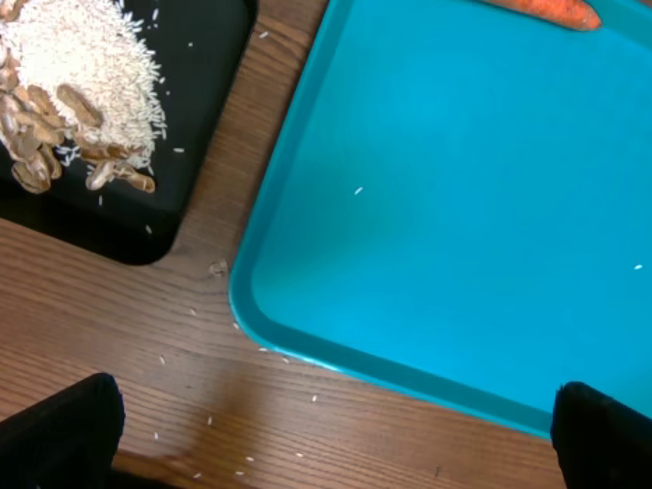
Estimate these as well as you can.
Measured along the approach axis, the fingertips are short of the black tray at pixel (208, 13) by 23.8 cm.
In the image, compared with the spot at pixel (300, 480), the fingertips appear higher.
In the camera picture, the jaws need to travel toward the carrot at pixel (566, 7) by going up.
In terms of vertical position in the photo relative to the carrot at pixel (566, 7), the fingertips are further down.
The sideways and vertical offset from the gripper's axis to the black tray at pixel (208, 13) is 8.0 cm left and 7.5 cm up.
